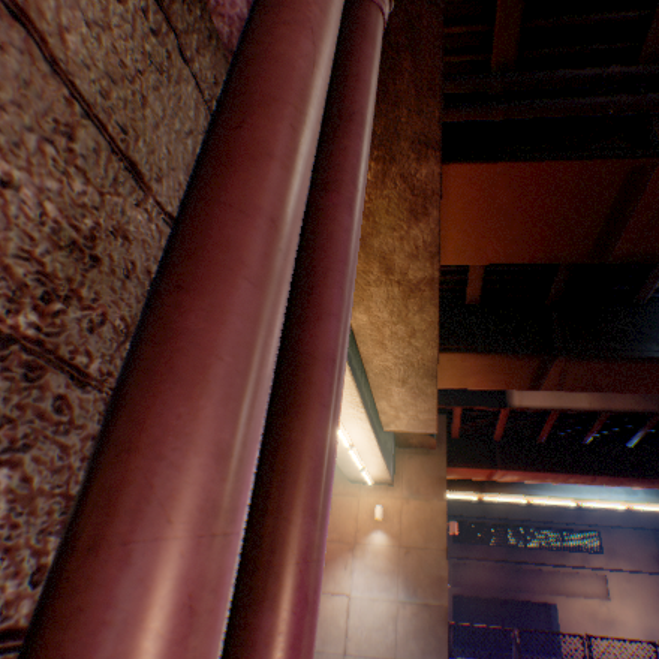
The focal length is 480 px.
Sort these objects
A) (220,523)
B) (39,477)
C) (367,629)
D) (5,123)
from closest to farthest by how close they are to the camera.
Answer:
1. (220,523)
2. (5,123)
3. (39,477)
4. (367,629)

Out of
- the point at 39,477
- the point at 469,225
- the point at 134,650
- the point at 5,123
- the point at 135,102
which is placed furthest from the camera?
the point at 469,225

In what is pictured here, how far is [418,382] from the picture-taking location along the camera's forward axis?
32.1ft

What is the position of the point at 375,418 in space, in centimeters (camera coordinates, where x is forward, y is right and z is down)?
(1123, 111, 205)

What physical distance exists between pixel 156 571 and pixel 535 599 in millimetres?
42402

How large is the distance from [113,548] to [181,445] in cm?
12

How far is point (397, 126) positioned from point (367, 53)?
282cm

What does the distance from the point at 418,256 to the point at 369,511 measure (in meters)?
12.6

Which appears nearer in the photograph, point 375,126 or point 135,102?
point 135,102

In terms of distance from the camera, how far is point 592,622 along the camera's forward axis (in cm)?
3354

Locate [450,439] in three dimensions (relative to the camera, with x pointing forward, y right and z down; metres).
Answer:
(20.40, 5.25, 4.68)

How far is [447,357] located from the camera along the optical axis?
34.4ft

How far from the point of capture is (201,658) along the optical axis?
0.53 m

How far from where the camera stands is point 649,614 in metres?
33.0

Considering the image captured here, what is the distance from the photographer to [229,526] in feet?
1.94

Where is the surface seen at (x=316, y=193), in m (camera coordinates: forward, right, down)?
(1.45, -0.03, -0.42)

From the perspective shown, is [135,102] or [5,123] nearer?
[5,123]

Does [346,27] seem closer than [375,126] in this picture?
Yes

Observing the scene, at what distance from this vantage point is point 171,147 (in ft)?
3.67

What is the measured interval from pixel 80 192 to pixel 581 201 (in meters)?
6.40

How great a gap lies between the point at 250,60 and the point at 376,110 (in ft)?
12.5

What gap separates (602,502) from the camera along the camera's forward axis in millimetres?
23509

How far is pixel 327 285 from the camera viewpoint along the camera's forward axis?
1.30m
